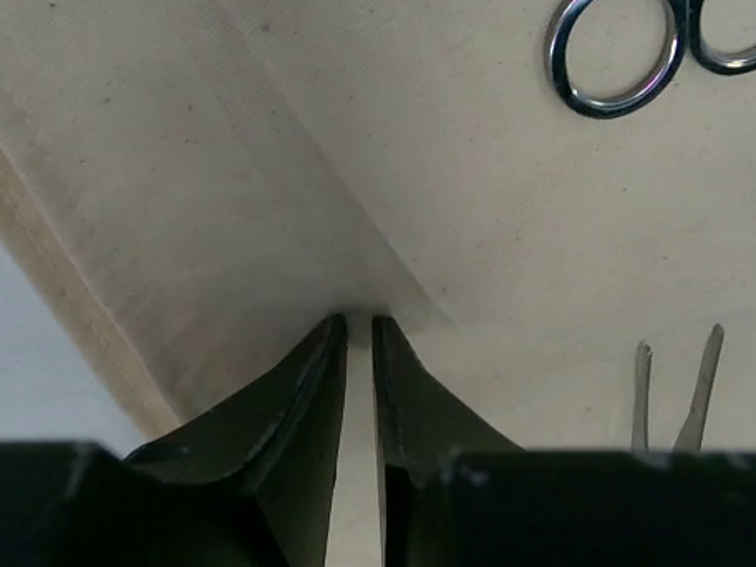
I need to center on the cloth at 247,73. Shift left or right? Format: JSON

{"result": "left"}

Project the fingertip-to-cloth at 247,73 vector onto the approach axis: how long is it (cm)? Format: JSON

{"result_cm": 1.0}

